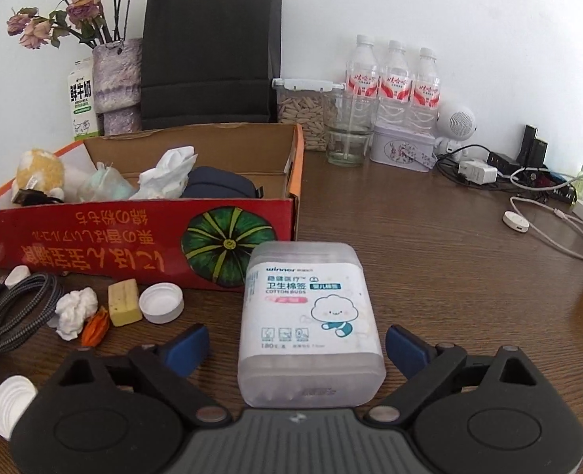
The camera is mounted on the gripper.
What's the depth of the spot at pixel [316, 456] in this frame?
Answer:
41 millimeters
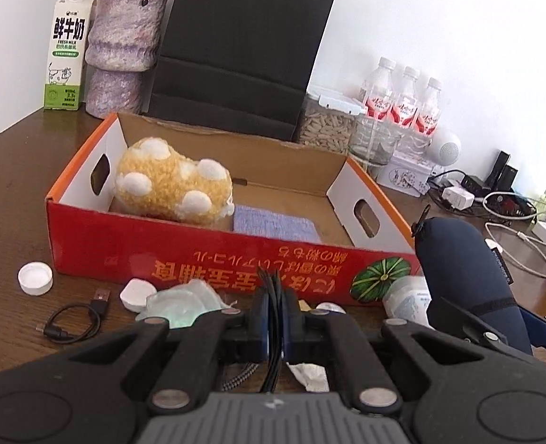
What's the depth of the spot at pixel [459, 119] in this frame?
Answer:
717 millimeters
